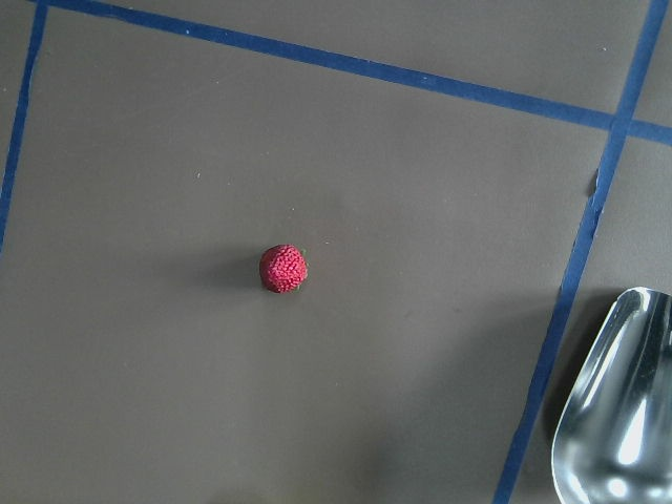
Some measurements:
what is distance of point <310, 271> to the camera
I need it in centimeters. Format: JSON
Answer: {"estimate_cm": 33}
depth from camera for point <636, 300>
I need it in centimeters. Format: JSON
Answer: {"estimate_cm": 29}
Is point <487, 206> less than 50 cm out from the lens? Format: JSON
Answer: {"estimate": true}
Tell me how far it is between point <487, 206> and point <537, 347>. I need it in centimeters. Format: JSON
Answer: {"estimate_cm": 10}
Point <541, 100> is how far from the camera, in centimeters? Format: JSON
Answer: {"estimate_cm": 30}
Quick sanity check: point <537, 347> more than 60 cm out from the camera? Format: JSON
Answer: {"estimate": false}
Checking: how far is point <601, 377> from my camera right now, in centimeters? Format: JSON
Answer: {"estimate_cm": 29}
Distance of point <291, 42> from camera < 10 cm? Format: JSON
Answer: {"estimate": false}
